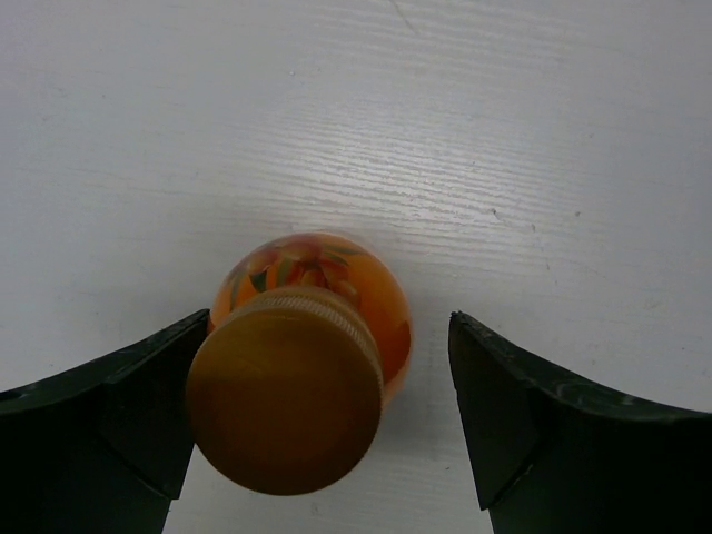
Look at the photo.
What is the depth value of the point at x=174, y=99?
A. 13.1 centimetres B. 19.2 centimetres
B

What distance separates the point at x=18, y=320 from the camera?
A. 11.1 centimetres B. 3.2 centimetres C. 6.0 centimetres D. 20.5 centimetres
D

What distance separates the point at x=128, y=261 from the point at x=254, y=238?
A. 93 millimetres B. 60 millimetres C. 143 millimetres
B

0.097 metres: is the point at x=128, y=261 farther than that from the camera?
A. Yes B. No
A

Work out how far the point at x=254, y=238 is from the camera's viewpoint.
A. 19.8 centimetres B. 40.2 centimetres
A

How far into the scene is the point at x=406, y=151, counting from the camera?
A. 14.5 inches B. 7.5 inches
B

